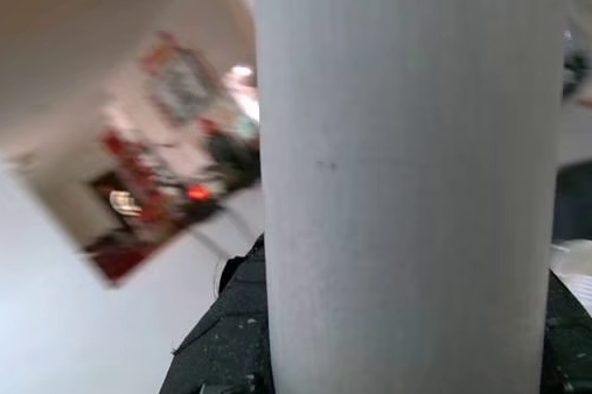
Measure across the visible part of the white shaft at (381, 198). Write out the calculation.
Real span ≈ 3.6 cm
Edge pixels: (265, 198), (551, 198)
Span in the image = 551 - 265 = 286 px
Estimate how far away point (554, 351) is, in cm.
6.3
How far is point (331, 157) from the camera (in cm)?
5.4
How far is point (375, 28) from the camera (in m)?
0.05
